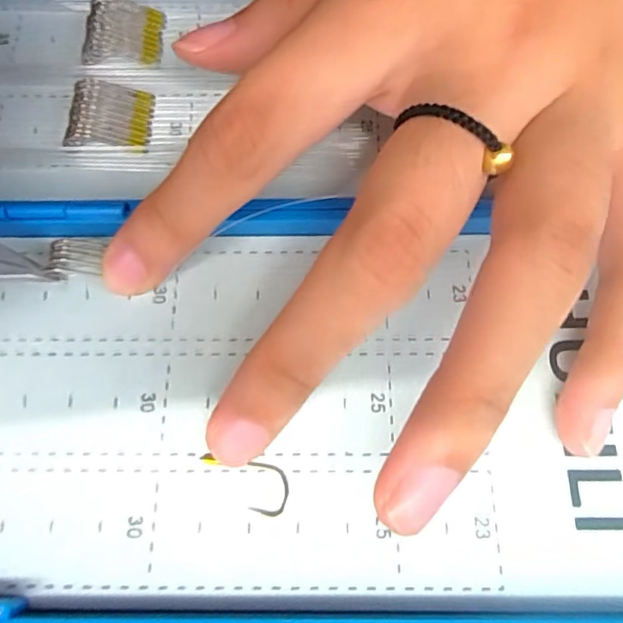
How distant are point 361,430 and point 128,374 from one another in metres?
0.053

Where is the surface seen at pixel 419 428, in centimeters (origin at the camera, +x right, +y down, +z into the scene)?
(1.8, 1.9, 8.9)

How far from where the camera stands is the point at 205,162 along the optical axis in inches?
4.24

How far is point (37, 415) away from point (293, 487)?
5.8 cm

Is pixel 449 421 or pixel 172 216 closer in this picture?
pixel 449 421

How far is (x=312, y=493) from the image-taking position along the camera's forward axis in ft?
0.369

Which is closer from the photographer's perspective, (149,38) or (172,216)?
(172,216)

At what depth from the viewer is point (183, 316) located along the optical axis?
0.415 ft

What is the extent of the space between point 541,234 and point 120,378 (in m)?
0.091

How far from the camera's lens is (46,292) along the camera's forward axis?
0.422 ft

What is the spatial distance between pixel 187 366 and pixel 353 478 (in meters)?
0.044

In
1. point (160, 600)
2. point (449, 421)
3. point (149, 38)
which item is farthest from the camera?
point (149, 38)

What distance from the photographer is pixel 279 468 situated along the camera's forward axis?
115 millimetres

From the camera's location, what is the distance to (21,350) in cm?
12.4

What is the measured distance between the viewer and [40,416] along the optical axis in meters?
0.119

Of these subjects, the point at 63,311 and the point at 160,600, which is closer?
the point at 160,600

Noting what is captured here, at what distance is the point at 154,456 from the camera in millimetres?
116

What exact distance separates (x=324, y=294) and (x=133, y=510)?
2.40 inches

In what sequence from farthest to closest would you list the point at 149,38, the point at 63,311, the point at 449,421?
the point at 149,38 → the point at 63,311 → the point at 449,421

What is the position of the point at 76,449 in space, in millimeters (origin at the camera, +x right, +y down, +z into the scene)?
(-50, 29, 116)

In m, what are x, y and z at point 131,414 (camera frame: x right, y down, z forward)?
(-0.039, 0.022, 0.119)

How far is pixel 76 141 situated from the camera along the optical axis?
139 mm

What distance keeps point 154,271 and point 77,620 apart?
0.234 ft
